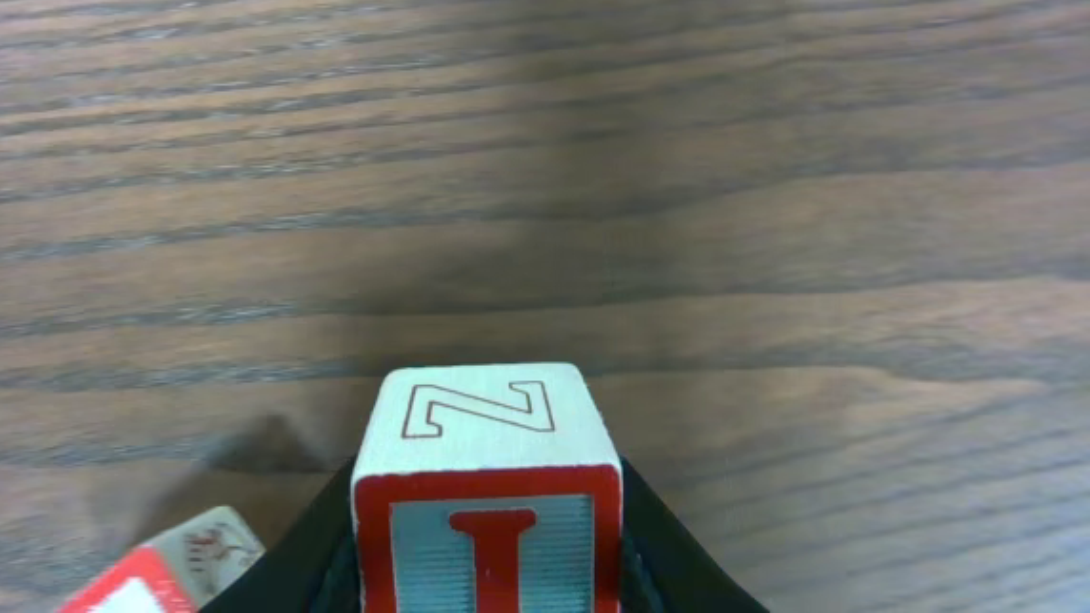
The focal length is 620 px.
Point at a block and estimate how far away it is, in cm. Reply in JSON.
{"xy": [486, 471], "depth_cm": 6.8}
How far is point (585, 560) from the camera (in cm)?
7.0
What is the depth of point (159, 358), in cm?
11.7
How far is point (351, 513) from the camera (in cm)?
7.7
